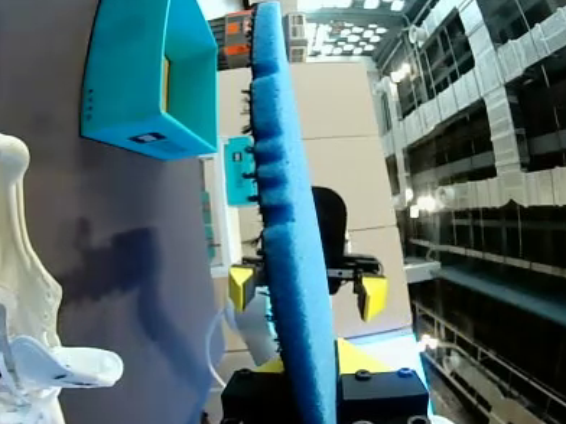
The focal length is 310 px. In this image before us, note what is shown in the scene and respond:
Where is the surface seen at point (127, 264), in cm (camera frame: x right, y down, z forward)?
(-28.1, 9.0, 49.2)

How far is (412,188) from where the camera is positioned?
7623mm

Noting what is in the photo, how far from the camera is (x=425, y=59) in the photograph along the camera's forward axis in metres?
6.478

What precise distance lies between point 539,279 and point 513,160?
2196 millimetres

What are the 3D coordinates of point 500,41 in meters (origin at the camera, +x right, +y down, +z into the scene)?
(3.836, -3.279, 3.914)

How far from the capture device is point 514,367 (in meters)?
3.998

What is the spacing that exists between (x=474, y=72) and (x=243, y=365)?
20.370ft

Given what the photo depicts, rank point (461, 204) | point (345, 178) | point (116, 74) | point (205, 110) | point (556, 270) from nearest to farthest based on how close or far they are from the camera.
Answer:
point (116, 74)
point (205, 110)
point (345, 178)
point (556, 270)
point (461, 204)

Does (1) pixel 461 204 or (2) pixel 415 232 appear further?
(2) pixel 415 232

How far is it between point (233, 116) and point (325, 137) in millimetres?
804

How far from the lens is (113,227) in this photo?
45.8 cm

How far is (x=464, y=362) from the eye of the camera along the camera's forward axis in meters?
5.376

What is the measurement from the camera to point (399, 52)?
7.487 m

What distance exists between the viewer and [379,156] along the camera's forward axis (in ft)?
7.857

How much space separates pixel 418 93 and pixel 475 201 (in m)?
3.411

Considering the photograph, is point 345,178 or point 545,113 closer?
point 345,178

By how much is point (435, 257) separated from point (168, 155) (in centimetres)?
751.8

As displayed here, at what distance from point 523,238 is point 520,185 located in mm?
1113

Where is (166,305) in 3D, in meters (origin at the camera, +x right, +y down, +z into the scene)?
(-0.266, 0.203, 0.629)

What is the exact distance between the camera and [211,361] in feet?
2.781

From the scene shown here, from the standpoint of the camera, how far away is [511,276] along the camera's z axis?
14.898ft

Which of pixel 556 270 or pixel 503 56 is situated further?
pixel 503 56

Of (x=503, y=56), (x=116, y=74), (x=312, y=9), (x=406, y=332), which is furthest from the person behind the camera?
(x=312, y=9)
